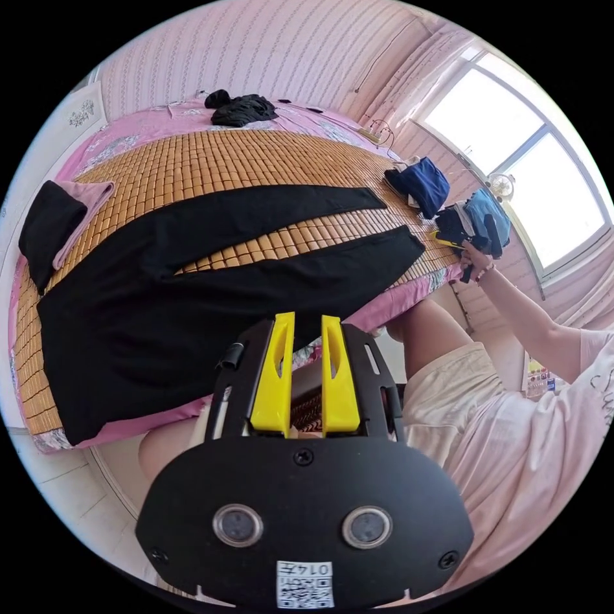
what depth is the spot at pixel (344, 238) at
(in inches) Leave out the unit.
15.8
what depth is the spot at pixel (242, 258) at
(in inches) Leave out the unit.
11.5
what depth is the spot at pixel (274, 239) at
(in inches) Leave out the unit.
13.1
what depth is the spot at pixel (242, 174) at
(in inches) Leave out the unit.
14.9
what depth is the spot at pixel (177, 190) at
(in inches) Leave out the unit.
11.8
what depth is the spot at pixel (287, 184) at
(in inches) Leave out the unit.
16.2
